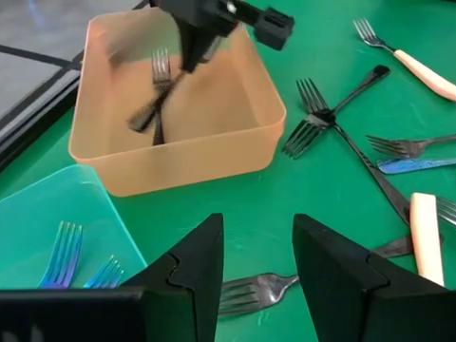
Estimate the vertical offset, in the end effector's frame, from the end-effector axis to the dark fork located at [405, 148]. 29 mm down.
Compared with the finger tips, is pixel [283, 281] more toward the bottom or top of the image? Bottom.
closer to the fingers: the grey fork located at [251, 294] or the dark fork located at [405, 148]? The grey fork.
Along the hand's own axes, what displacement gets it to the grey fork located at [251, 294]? 6 mm to the right, then 113 mm down, then 94 mm forward.
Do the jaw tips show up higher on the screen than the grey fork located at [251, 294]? Yes.
